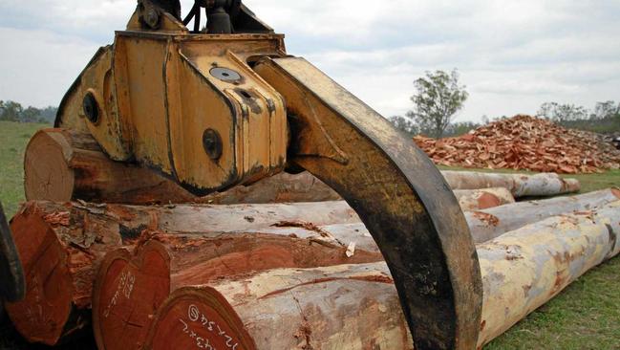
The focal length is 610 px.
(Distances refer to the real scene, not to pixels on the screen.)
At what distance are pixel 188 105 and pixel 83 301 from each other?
1.22 m

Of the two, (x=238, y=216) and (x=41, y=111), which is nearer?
(x=238, y=216)

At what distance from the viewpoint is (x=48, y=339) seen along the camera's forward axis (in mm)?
3351

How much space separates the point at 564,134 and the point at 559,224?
14954 millimetres

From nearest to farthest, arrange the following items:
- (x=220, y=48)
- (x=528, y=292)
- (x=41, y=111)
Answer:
(x=220, y=48), (x=528, y=292), (x=41, y=111)

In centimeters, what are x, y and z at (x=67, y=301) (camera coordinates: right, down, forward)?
(-129, 67, 323)

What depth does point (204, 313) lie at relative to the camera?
95.3 inches

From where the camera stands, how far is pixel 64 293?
3233mm

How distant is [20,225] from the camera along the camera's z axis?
3466 millimetres

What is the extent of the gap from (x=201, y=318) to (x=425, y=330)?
3.17 feet

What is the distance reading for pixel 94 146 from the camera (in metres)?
3.95

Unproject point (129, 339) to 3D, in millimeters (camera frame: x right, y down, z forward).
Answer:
(-899, 816, 3026)

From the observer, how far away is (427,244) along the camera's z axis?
8.32ft

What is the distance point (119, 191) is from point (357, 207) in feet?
6.64

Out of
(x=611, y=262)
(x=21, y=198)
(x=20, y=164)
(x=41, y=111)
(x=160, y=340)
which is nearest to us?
(x=160, y=340)

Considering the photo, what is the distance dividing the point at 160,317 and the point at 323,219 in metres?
2.68

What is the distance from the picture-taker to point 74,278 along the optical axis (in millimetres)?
3187

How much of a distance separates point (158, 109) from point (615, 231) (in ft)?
15.3

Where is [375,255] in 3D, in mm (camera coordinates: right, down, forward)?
(433, 530, 3988)

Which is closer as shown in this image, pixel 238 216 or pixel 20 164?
pixel 238 216

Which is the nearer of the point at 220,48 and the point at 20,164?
the point at 220,48

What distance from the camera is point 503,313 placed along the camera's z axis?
367cm

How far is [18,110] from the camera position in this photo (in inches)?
1268
